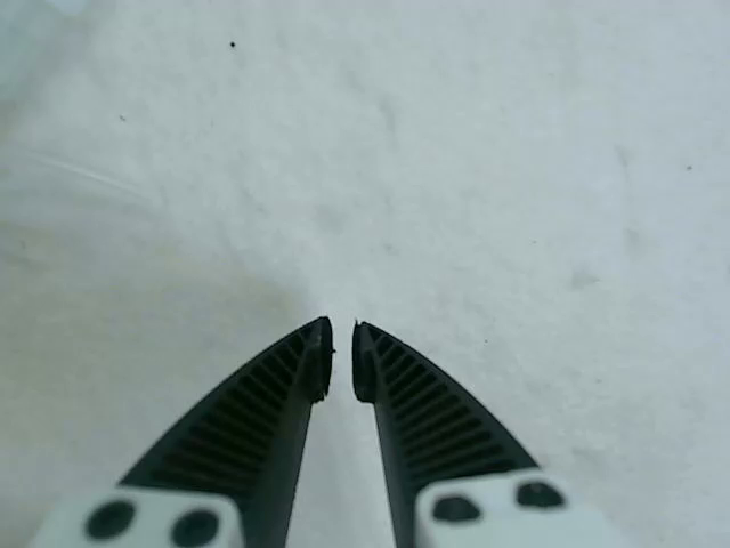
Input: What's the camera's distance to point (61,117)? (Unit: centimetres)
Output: 15.6 cm
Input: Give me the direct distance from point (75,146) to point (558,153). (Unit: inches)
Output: 6.3 in
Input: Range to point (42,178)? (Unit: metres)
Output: 0.157 m
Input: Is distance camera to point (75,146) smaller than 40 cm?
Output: Yes
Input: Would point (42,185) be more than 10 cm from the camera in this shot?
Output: Yes
